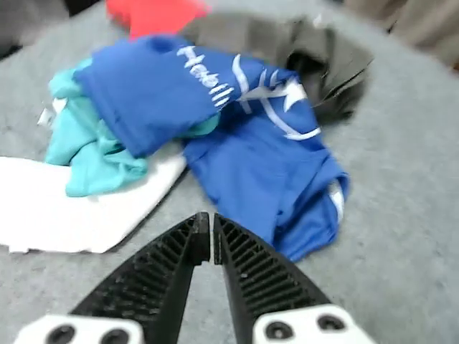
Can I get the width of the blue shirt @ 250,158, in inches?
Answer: Approx. 4.8 inches.
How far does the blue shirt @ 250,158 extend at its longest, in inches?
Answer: Approx. 10.2 inches.
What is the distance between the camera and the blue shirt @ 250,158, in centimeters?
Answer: Approx. 31.3 centimeters.
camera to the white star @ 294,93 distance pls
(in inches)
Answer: Approx. 12.8 inches.
